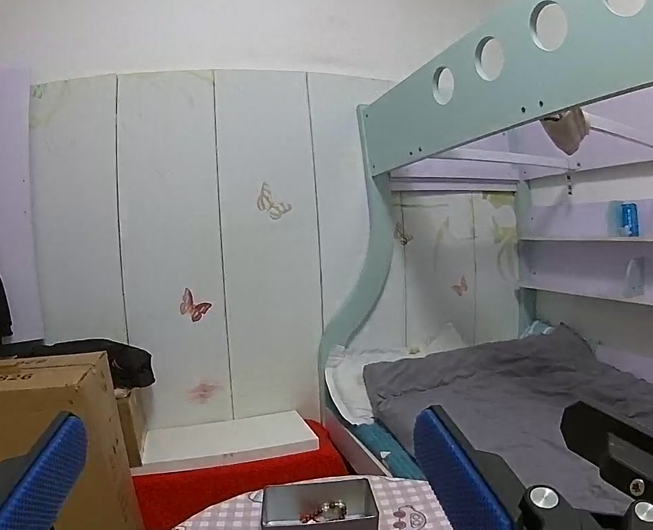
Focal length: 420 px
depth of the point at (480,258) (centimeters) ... 198.5
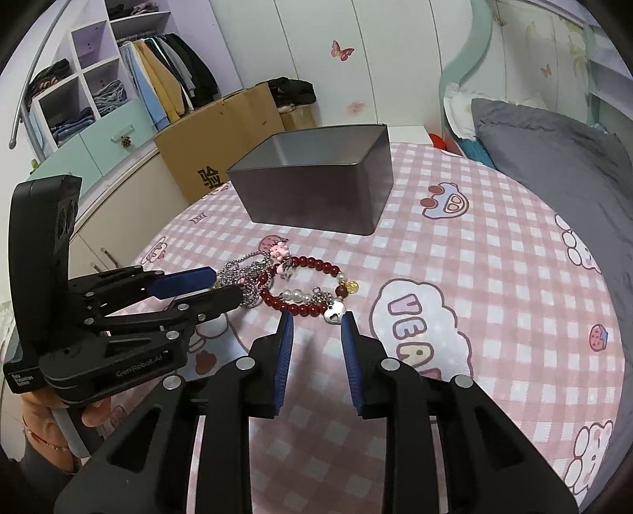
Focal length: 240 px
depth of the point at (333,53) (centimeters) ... 95.0
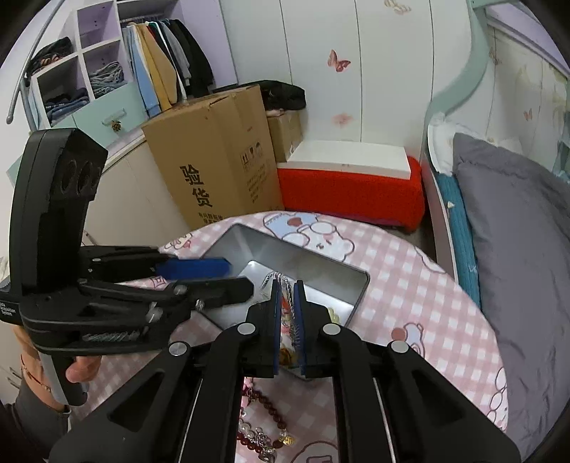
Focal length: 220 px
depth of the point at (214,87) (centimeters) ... 108.6
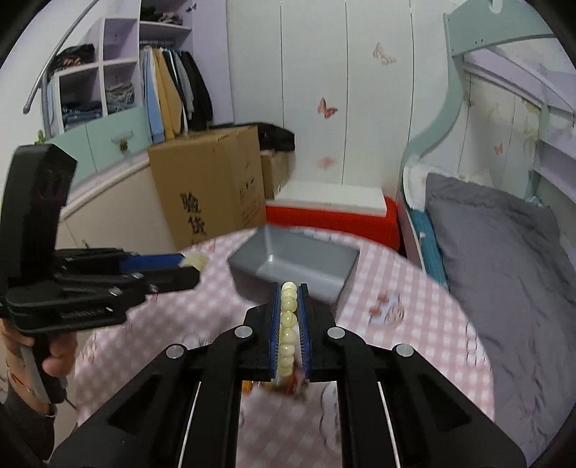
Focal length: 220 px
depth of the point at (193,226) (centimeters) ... 100.4
